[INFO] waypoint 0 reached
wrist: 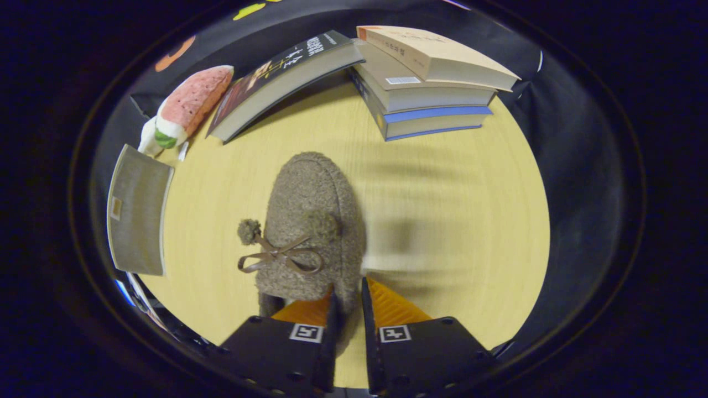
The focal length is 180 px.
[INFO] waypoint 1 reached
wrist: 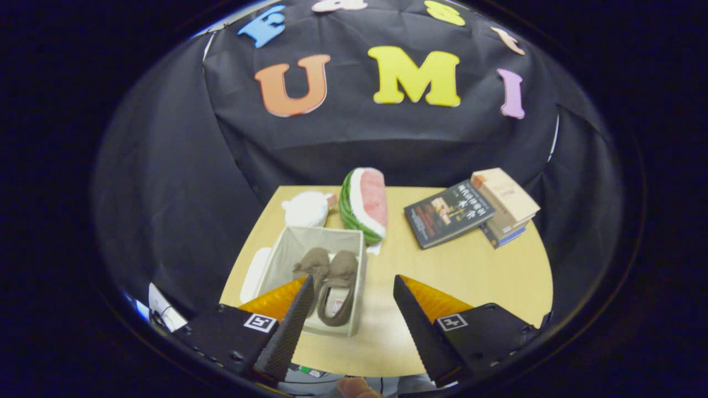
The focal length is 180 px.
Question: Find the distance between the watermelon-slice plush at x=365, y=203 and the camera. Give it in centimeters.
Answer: 51.0

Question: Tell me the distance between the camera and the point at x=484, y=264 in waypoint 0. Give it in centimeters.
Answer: 15.2

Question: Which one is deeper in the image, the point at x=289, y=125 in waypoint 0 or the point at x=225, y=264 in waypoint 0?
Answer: point at x=289, y=125 in waypoint 0

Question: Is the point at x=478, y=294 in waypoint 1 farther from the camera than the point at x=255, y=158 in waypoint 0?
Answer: yep

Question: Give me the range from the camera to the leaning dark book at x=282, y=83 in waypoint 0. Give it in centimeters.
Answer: 15.5

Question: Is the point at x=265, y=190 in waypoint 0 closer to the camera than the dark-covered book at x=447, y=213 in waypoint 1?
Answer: yep

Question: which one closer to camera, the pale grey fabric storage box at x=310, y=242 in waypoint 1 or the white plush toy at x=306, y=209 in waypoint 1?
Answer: pale grey fabric storage box

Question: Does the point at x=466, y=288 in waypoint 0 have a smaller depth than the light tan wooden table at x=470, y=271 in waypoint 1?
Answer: yep

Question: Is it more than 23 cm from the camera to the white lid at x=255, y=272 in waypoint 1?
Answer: yep

